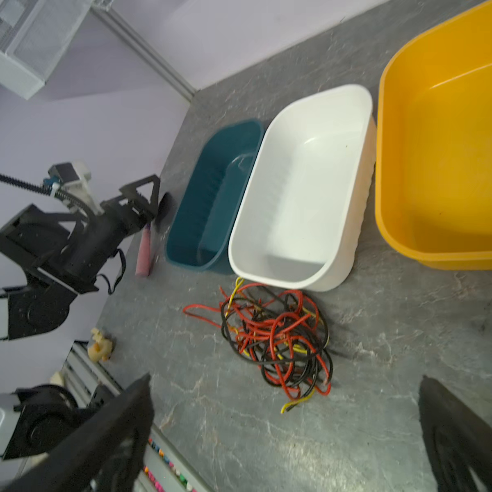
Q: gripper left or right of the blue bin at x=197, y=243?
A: right
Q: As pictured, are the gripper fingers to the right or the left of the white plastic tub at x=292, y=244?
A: left
